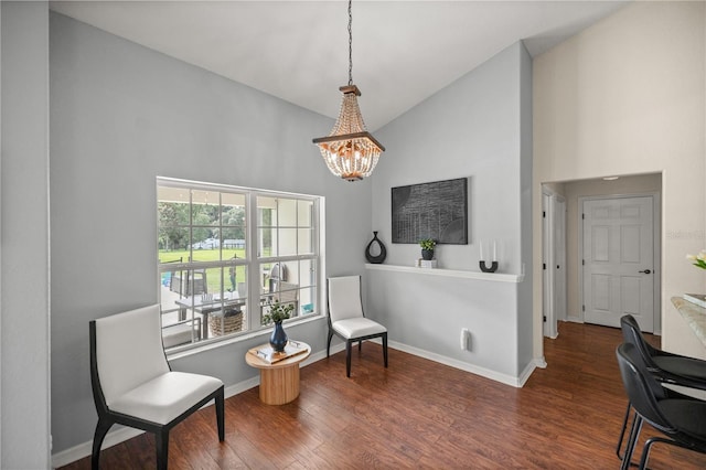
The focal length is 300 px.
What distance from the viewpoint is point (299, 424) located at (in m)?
2.44

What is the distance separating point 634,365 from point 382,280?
9.74 feet

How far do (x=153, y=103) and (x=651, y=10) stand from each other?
4455mm

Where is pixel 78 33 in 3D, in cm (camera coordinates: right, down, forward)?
(-186, -136, 206)

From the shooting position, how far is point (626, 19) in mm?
2934

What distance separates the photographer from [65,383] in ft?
6.61

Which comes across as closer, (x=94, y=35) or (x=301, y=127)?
(x=94, y=35)

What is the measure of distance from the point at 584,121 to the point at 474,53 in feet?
4.44

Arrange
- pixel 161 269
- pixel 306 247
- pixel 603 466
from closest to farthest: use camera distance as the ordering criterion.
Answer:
pixel 603 466 < pixel 161 269 < pixel 306 247

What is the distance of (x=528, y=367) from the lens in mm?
3334

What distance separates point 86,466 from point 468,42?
14.9 feet

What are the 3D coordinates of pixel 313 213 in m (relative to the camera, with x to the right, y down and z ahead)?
(-0.49, -0.27, 3.81)

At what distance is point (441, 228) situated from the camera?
12.0 feet

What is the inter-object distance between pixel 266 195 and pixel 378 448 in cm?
251

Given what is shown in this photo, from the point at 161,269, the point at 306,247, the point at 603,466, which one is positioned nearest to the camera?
the point at 603,466

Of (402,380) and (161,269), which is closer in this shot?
(161,269)

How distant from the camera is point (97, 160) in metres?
2.14

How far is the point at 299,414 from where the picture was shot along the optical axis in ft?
8.45

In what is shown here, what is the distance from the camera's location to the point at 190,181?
2627 millimetres

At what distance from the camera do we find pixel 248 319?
3.12m

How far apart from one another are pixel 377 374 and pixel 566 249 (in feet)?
13.0

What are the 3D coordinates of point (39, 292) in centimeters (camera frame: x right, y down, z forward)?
(-154, 28, 150)
